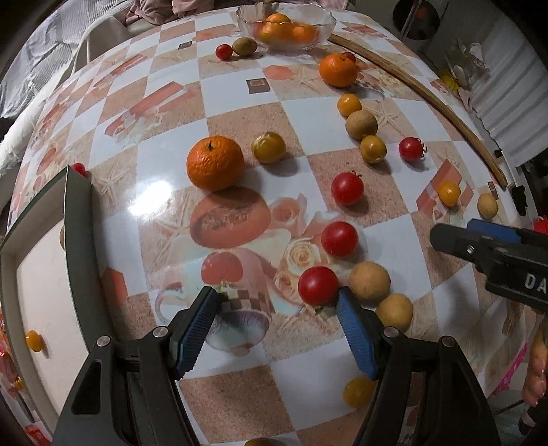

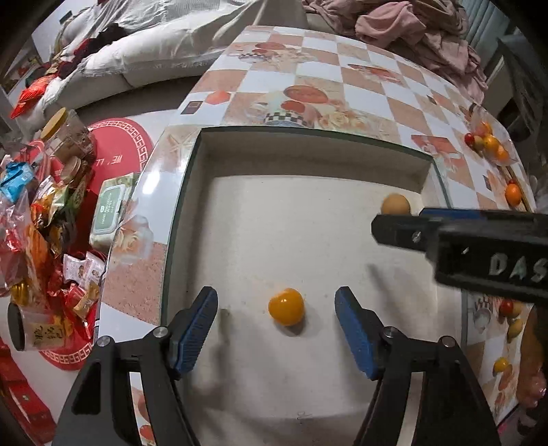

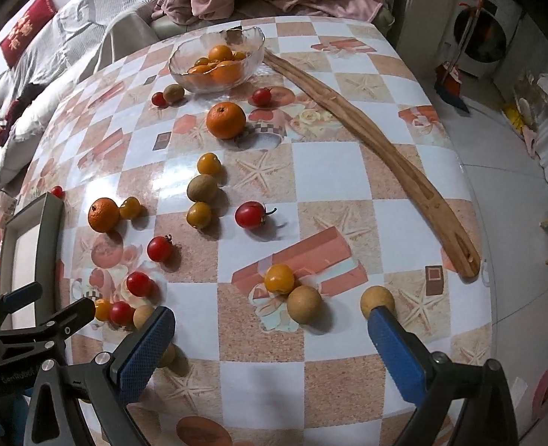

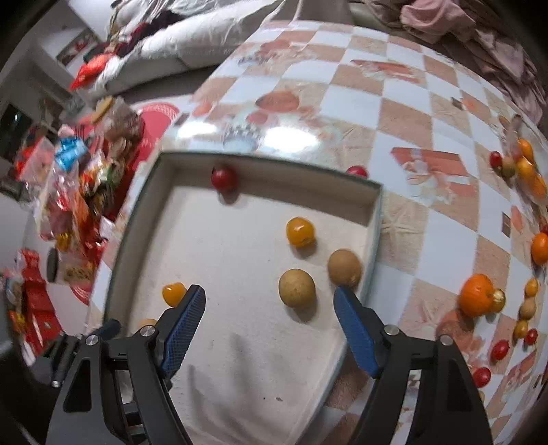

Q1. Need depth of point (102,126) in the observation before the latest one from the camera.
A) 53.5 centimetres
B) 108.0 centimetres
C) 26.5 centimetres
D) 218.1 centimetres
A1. C

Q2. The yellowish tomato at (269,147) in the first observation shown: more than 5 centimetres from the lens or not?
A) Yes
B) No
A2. A

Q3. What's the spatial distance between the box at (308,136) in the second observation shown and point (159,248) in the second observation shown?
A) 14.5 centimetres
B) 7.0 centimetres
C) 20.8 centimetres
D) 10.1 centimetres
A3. A

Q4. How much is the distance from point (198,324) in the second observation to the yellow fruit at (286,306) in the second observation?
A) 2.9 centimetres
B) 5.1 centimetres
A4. B

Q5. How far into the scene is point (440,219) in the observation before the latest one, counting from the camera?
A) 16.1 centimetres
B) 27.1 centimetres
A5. A

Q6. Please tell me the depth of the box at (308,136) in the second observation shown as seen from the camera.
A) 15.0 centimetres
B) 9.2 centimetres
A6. A

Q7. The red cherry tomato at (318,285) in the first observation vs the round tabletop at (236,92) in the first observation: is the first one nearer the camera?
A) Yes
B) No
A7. A

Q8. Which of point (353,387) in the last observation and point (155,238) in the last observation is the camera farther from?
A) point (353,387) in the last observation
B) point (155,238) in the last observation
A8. B

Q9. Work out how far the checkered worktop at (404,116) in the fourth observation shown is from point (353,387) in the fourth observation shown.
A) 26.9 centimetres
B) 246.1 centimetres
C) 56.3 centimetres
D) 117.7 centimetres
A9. A

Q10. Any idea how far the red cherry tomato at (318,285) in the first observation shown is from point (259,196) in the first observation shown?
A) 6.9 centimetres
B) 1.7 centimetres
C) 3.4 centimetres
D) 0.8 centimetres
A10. A

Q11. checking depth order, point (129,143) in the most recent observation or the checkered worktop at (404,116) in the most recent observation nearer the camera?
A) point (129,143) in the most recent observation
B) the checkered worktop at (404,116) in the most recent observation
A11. B

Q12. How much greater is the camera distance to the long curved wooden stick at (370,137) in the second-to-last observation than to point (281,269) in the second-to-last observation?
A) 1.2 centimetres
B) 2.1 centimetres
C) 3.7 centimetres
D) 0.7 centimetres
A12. C

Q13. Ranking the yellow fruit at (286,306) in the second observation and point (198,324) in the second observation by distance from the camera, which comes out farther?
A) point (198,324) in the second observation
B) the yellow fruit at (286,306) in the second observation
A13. B

